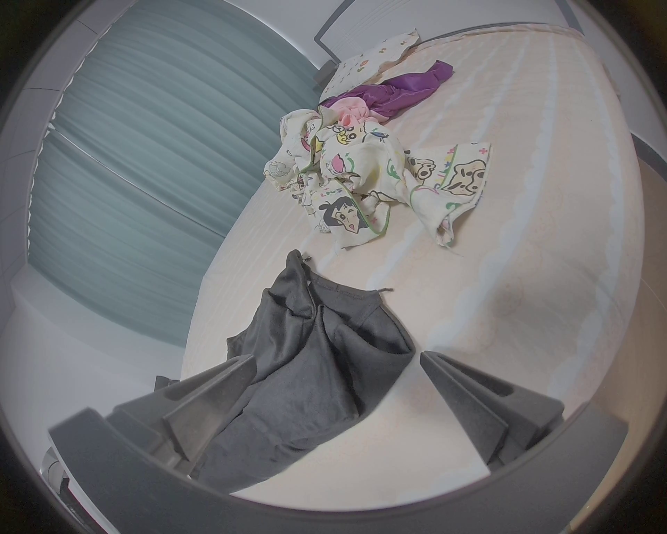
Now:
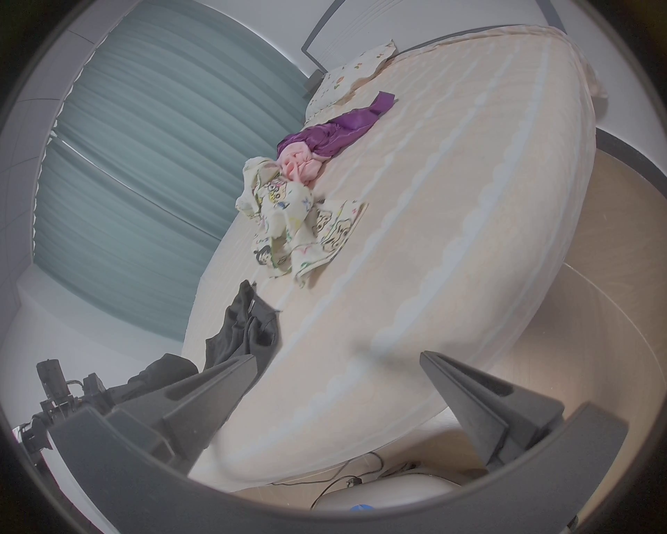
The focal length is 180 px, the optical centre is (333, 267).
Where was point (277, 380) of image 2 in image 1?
[418, 413]
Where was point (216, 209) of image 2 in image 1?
[219, 204]
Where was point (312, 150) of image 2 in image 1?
[369, 107]
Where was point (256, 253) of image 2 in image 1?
[326, 209]
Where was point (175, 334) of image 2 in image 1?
[175, 339]
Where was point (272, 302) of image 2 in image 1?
[354, 283]
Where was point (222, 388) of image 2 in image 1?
on the gripper
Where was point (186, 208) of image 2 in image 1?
[188, 203]
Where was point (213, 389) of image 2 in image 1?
on the gripper
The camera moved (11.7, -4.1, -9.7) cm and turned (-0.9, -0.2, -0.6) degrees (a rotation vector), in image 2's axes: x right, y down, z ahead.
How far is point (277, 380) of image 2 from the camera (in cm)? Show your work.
In image 1: (418, 413)
Lens distortion: too large to triangulate
Depth by eye ≈ 18.5 cm
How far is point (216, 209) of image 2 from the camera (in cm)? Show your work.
In image 1: (219, 204)
Lens distortion: too large to triangulate
Depth by eye ≈ 142.2 cm
